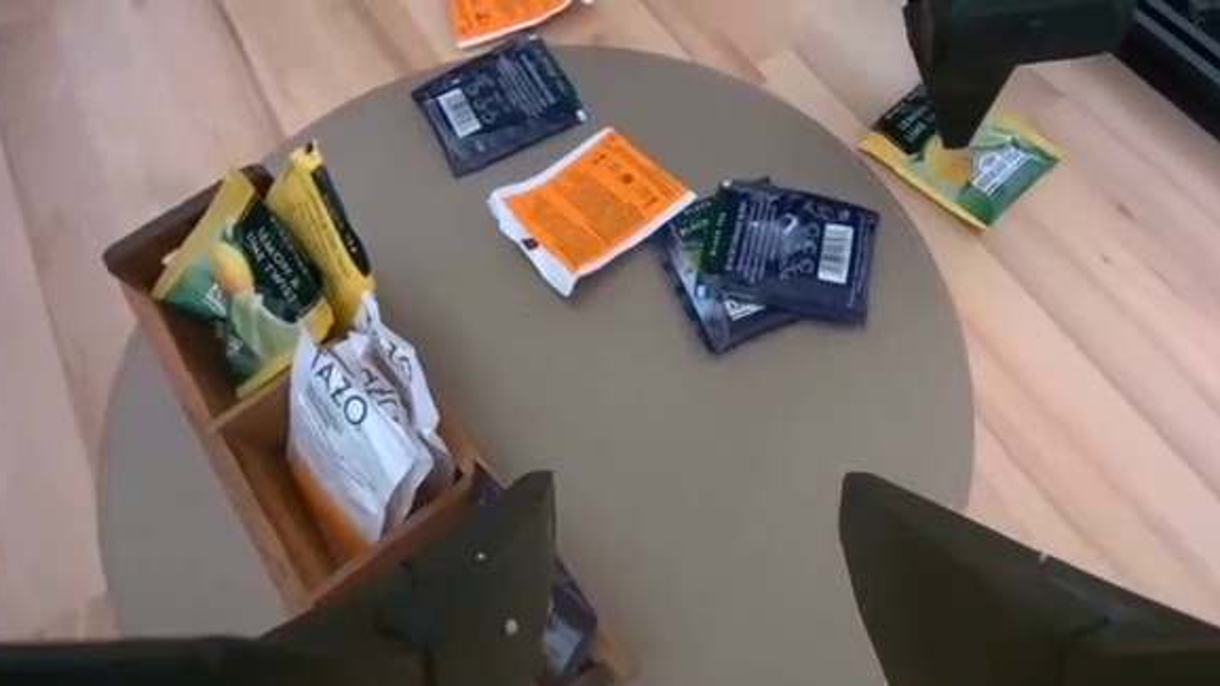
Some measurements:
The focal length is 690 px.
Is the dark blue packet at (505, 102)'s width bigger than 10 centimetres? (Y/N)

N

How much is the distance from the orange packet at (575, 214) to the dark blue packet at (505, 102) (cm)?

8.0 centimetres

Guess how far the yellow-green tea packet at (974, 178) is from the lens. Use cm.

31.9 centimetres

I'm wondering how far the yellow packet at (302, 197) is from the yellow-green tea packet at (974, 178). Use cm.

29.2 centimetres

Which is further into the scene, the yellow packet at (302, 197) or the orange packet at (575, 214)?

The orange packet

